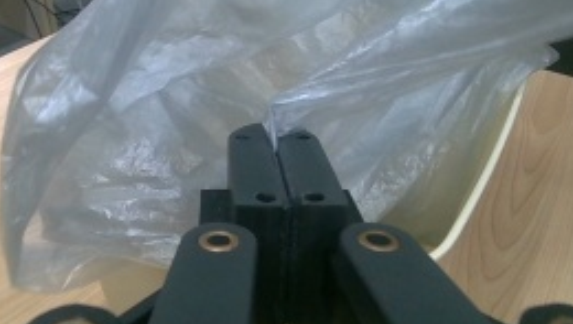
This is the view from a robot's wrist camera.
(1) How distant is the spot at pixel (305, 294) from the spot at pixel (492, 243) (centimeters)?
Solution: 27.2
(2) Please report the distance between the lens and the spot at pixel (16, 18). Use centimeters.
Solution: 159.2
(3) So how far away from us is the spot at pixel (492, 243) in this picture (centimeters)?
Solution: 32.4
